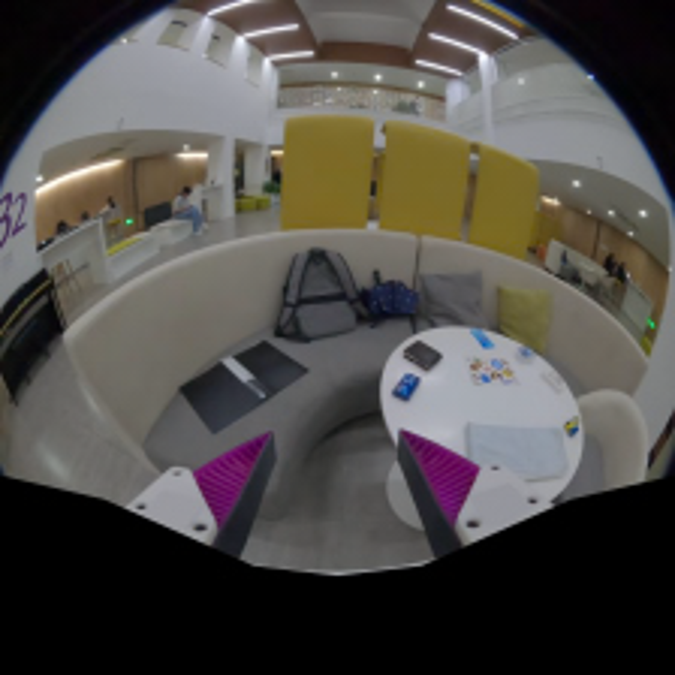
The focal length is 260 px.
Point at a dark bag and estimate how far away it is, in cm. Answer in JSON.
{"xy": [314, 296], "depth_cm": 134.9}
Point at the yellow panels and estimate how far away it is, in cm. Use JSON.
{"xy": [414, 182], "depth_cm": 137.1}
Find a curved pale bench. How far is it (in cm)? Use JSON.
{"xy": [182, 317], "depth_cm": 93.7}
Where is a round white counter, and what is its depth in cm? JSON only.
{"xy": [453, 402], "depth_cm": 71.9}
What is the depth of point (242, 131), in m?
5.022
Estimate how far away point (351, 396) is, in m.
1.186
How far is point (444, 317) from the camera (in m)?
1.471
